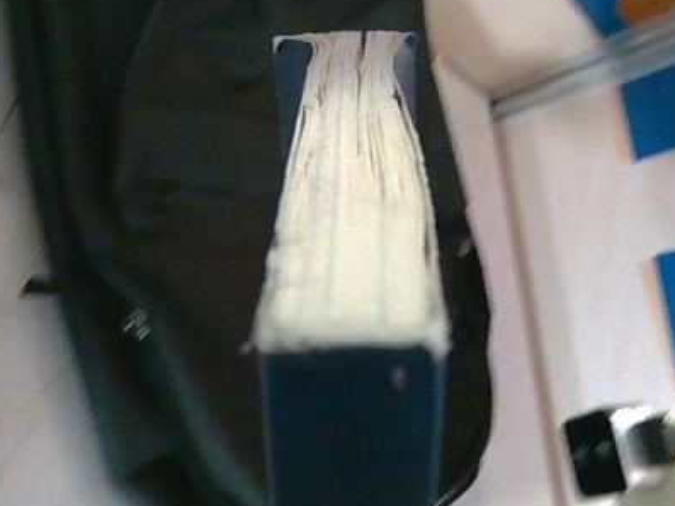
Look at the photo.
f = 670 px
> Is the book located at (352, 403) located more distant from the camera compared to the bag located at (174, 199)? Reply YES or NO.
NO
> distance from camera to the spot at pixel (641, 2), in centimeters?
72
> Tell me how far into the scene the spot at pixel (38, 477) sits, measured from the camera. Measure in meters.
0.27
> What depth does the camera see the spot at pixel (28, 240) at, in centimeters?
29
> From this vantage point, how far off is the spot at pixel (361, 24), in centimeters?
41
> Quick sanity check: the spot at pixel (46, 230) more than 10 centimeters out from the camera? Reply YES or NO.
YES
